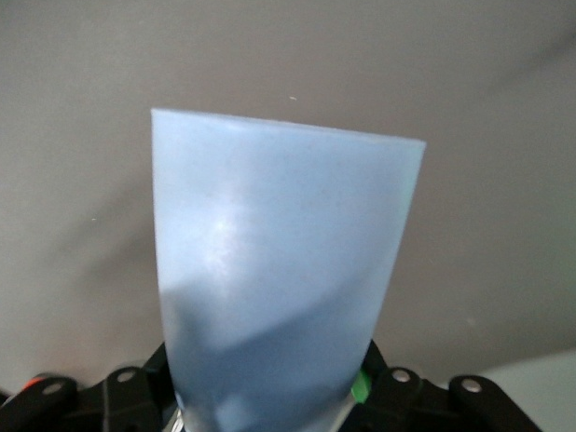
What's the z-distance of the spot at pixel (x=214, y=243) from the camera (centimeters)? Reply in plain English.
8.1 cm or so.
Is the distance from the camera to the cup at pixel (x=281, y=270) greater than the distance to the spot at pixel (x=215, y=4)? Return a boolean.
false
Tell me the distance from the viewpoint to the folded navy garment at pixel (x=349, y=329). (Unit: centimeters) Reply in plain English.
I can't spot any folded navy garment.
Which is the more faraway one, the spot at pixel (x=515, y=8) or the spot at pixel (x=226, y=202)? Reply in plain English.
The spot at pixel (x=515, y=8) is further away.
